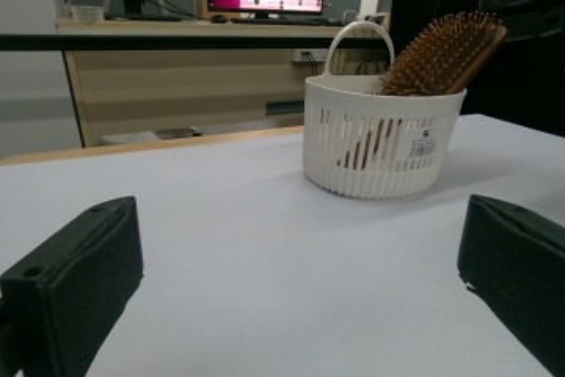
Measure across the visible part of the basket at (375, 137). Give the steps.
Real size: about 14.2 cm
Edge pixels: (306, 91), (448, 140)
Size in pixels = sqrt((448 - 306)^2 + (140 - 91)^2) = 150 px
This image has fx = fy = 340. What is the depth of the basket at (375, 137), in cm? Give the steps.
Distance from the camera = focal length * real size / size in pixels = 340 * 14.2 / 150 = 32.2 cm
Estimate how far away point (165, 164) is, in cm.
40.0
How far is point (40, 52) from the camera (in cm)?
115.3
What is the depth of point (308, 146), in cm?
34.9
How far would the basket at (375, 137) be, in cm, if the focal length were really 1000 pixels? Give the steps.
Distance from the camera = focal length * real size / size in pixels = 1000 * 14.2 / 150 = 94.7 cm
